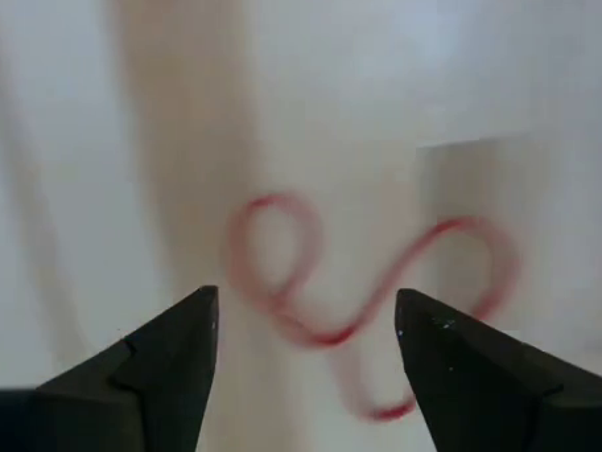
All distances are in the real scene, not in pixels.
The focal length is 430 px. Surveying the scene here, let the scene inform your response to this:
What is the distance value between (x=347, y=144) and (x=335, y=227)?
0.089 ft

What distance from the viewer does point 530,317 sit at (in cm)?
15.5

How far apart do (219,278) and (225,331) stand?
0.020 m

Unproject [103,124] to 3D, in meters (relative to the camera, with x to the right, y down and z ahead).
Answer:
(-0.062, -0.032, 0.129)

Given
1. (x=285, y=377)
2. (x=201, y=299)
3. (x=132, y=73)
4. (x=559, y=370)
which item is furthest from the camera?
(x=285, y=377)

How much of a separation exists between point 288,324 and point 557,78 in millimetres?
115

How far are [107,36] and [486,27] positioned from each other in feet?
0.366

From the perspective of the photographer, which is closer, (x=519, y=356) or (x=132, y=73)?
(x=519, y=356)

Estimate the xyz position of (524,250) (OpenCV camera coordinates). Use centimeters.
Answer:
(7.4, 0.8, 14.8)

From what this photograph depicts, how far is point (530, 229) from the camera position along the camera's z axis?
146 millimetres

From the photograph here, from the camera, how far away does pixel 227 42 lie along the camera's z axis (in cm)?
12.6

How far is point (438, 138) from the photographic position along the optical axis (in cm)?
13.7

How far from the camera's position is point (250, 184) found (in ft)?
0.449

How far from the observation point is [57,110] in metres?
0.127

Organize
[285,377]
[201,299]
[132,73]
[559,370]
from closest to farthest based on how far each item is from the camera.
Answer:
1. [559,370]
2. [201,299]
3. [132,73]
4. [285,377]

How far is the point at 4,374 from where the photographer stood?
0.490 ft

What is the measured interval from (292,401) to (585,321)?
0.108 m

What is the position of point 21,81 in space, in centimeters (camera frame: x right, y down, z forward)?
(-8.6, -4.4, 12.4)

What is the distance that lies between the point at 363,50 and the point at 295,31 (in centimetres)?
2.1

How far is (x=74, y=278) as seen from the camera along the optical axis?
0.464ft

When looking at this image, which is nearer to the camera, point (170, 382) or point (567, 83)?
point (170, 382)

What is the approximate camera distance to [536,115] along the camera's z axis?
0.137 meters
